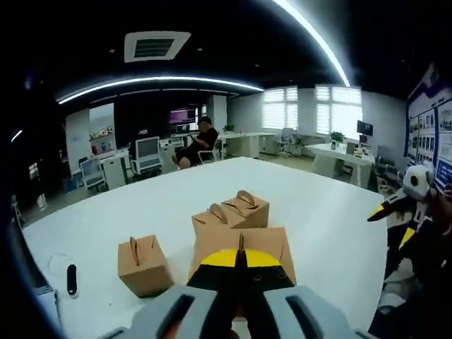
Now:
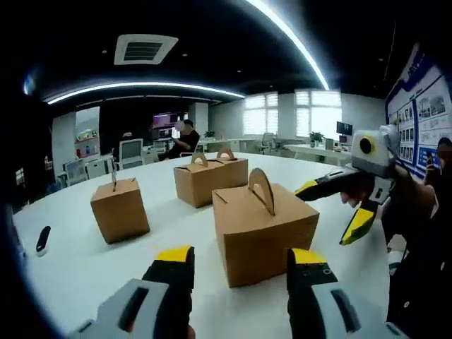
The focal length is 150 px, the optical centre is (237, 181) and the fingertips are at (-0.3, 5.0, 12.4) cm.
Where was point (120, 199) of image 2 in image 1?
[146, 272]
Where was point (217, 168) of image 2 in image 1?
[237, 224]
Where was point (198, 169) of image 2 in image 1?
[217, 226]
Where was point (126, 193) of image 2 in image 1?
[151, 268]
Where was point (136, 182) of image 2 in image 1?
[157, 246]
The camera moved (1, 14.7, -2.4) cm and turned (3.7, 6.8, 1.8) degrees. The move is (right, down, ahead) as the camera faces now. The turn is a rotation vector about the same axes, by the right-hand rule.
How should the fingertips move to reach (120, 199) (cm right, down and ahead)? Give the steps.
Match in image 1: (146, 272)
Lens distortion: too large to triangulate
Depth ~ 18.1 cm
Right of the camera ~ -18.4 cm
Down from the camera ~ 2.8 cm
Offset = (right, down, depth) - fingertips = (-18.4, 2.8, 18.1) - (-0.3, 5.0, 12.4) = (-18.1, -2.2, 5.7) cm
Between the fingers? no
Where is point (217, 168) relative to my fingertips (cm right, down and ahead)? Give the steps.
Match in image 1: (237, 224)
Lens distortion: small
Without the rotation = (237, 224) rotated by (-3.7, -6.8, -1.8) degrees = (220, 235)
Disparity in y = 235 - 168 = 67 px
Pixels from centre = 235 - 181 = 54 px
Depth = (focal length * move down - pixels from centre * move ahead) / disparity = (150 * 14.7 - 54 * (-2.4)) / 67 = (2205 - (-129.6)) / 67 = 2334.6 / 67 = 34.8 cm
Right of the camera = (x - centre x) * depth / focal length = (217 - 237) * 34.8 / 150 = -4.6 cm
Down from the camera = (y - centre y) * depth / focal length = (168 - 181) * 34.8 / 150 = -3.0 cm
Offset = (right, down, depth) - fingertips = (-4.6, -3.0, 34.8) - (-0.3, 5.0, 12.4) = (-4.3, -8.0, 22.4) cm
Between the fingers? no
